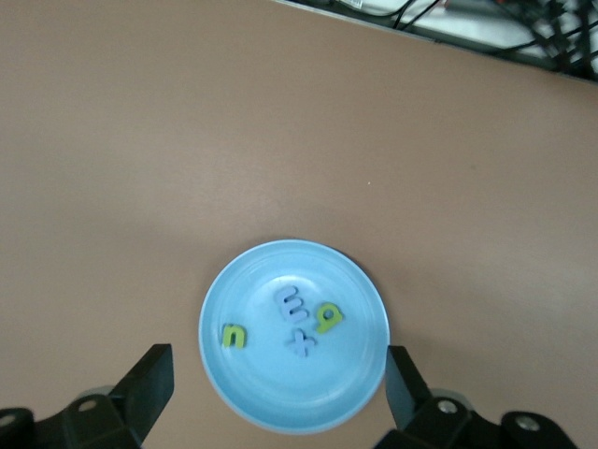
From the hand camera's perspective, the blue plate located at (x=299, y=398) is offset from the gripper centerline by 140mm down.
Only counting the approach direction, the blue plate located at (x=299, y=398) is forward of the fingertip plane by 214mm.
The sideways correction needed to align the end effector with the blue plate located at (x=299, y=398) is 7mm to the right.
